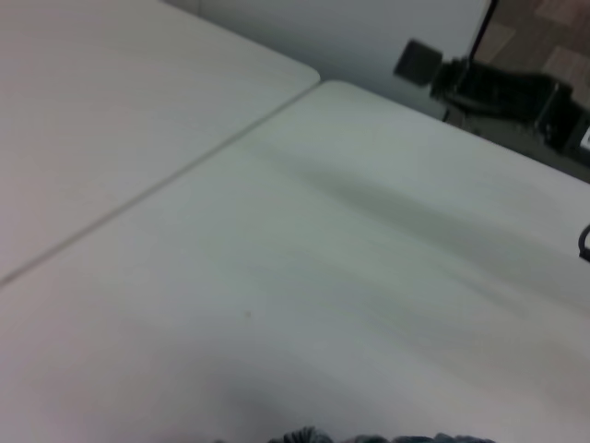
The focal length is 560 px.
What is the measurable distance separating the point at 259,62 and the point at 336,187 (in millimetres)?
262

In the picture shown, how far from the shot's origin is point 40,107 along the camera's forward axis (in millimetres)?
565

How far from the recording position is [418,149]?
2.027 ft

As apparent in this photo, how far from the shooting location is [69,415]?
32.6 centimetres

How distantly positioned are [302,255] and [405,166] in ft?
0.62

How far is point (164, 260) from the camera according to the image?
43.2 cm

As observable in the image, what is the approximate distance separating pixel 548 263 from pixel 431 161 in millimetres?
164

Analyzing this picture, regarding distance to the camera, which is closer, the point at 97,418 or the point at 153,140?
the point at 97,418

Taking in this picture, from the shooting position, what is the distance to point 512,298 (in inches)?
18.19

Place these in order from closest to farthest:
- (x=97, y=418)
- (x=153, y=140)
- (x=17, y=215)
(x=97, y=418) → (x=17, y=215) → (x=153, y=140)

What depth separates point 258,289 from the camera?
16.72 inches

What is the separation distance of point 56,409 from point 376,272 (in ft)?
0.83

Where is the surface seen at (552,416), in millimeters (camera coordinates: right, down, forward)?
(177, 130, 381)

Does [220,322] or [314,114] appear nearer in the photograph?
[220,322]

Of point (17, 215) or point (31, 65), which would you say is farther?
point (31, 65)

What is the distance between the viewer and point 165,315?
0.39 m

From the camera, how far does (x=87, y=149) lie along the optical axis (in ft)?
1.73

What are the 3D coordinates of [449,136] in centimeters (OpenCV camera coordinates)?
(18.6, -10.2, 65.1)

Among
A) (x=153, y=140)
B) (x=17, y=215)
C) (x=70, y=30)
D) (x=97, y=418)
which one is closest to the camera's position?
(x=97, y=418)

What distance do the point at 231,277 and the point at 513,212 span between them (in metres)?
0.30

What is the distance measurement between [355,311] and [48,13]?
1.904ft

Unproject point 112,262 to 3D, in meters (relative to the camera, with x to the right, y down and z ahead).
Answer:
(-0.132, 0.029, 0.423)

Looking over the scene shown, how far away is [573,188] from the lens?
1.989 ft
